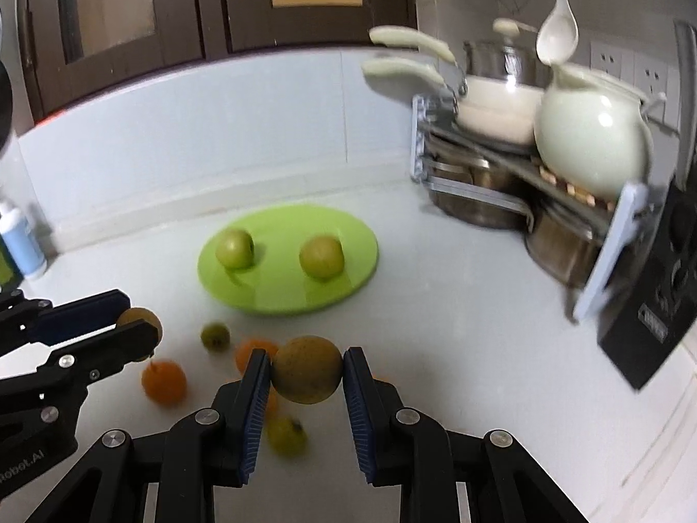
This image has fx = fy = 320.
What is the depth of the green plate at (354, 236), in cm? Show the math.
True size: about 22.2 cm
Opposite edges: (196, 264), (378, 254)
Size in the image = sqrt((378 - 196)^2 + (264 - 254)^2) = 182 px
Distance from the camera = focal length * true size / size in the image = 320 * 22.2 / 182 = 39.0 cm
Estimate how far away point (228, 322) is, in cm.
32.5
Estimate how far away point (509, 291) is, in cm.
32.0
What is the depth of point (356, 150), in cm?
53.8
